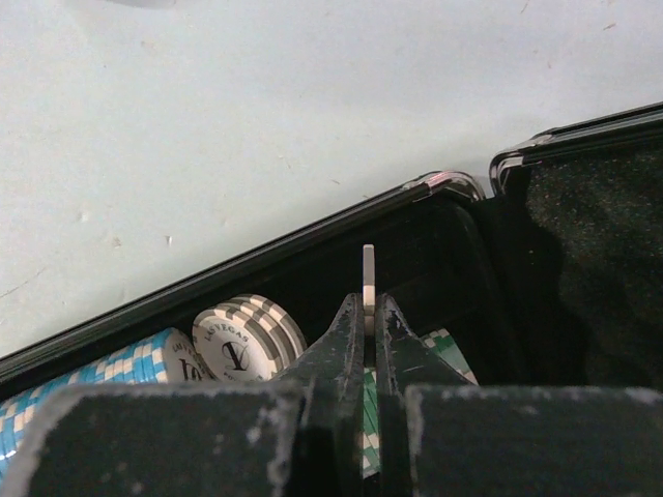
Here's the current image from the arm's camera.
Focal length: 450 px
<question>Please tell me the depth of point 114,78 as seen from the camera. Report lengths in cm. Number only.</question>
<answer>18</answer>
<question>What's the depth of point 221,265 in this frame (cm)? Number only.</question>
<answer>18</answer>
<question>What distance separates point 197,302 from the camera (cm)? Number only.</question>
<answer>16</answer>
<question>Point 448,167 or point 122,452: which one is farther away from the camera?</question>
<answer>point 448,167</answer>
<question>Estimate how far from the lens point 61,95 is. Report lengths in cm. Number only.</question>
<answer>18</answer>
<question>the depth at point 153,56 (cm)? Number only.</question>
<answer>18</answer>
